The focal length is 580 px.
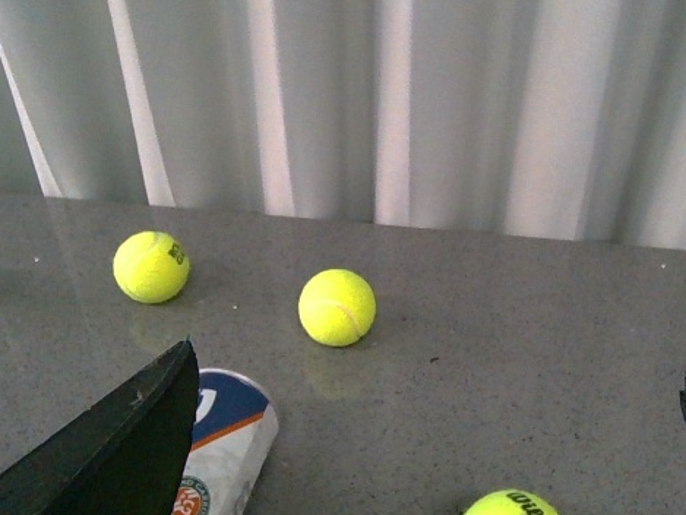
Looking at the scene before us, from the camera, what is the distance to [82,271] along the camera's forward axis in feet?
2.072

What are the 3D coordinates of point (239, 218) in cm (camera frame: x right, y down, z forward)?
(-12.7, -4.8, 72.6)

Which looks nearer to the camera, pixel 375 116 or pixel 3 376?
pixel 3 376

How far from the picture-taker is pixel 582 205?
648 millimetres

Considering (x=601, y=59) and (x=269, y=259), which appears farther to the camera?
(x=269, y=259)

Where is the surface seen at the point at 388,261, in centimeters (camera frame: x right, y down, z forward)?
(5.1, 0.4, 64.3)

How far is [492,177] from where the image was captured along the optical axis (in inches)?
26.50

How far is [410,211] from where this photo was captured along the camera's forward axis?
27.41 inches

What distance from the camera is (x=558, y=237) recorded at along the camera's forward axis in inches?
26.76

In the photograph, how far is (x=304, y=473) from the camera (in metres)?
0.414

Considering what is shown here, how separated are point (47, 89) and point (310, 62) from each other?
312mm

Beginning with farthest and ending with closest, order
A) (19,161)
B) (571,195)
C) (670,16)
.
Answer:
(19,161)
(571,195)
(670,16)

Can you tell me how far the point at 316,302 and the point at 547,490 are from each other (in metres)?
0.226

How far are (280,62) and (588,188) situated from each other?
0.367 meters

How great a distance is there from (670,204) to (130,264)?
58.2 centimetres

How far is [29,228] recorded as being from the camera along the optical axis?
2.323ft

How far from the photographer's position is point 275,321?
555 mm

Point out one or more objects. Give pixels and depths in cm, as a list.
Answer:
- tennis can [220,470]: 34.7 cm
